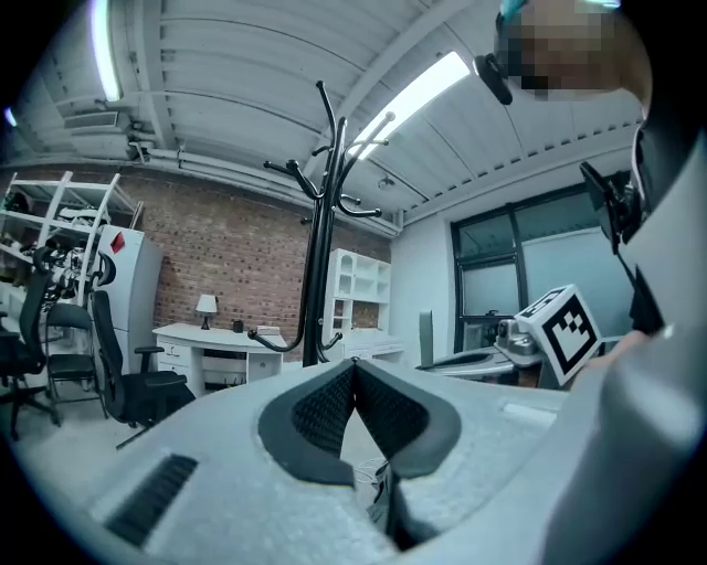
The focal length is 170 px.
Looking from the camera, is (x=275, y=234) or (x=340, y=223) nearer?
(x=275, y=234)

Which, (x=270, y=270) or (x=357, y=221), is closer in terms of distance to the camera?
(x=270, y=270)

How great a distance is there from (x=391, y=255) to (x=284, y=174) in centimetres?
224.7

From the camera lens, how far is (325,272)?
0.344m

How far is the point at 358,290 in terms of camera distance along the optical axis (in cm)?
244.2

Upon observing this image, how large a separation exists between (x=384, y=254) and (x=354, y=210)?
111.4 centimetres

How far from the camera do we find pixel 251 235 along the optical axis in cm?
187.4

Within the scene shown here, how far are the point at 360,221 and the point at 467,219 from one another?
5.748 ft

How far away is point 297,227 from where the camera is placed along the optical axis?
2226mm

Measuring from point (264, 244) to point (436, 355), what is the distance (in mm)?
2789

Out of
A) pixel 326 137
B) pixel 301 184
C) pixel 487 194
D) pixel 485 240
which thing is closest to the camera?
pixel 301 184

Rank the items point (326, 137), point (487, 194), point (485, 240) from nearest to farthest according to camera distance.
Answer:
point (326, 137), point (487, 194), point (485, 240)

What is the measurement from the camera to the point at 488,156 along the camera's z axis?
54.76 inches

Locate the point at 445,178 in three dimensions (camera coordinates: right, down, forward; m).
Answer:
(1.257, -1.417, 1.921)

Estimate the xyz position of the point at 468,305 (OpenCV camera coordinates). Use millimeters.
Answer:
(1693, 364, 2177)

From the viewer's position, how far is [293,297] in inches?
83.22

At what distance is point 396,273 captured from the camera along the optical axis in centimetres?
293.9

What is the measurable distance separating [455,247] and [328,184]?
2.672m

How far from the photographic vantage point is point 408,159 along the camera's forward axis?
1.729m

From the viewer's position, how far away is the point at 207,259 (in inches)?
61.62

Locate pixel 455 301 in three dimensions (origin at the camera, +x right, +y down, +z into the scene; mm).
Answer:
(1510, 317, 2260)

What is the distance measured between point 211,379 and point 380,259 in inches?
119.66

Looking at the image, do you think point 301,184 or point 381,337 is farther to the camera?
point 381,337
